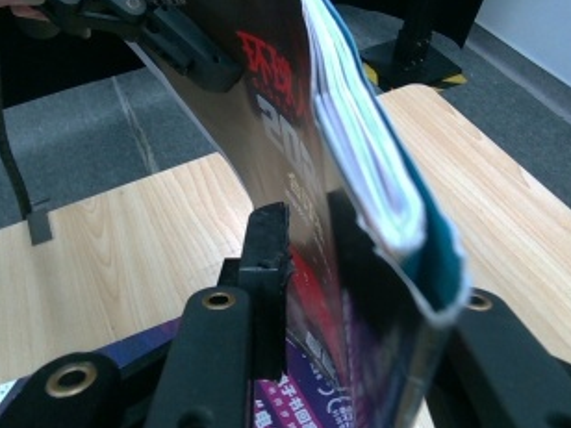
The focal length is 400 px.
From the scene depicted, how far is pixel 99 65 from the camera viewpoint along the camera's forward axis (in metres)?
1.35

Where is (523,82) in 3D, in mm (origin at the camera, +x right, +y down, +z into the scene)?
(900, -498, 1505)

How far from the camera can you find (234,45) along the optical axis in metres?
0.16

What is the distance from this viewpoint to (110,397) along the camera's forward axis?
56 millimetres

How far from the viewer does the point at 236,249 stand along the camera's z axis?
41.4 centimetres

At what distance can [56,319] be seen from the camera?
14.61 inches

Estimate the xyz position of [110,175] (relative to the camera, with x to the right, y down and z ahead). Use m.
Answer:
(-0.559, -0.125, 1.281)

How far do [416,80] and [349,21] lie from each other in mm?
474

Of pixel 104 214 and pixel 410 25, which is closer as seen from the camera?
pixel 104 214

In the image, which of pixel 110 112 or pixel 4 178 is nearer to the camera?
pixel 4 178

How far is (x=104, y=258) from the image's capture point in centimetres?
40.9

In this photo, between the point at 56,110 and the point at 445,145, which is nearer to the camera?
the point at 445,145

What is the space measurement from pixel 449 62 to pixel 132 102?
1229 millimetres

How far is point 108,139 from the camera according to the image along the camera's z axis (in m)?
1.37

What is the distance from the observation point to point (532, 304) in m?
0.38

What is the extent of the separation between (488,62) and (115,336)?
1.72m

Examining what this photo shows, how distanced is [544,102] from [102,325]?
1.62 meters

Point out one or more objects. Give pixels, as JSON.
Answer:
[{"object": "magazine", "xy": [330, 175]}]
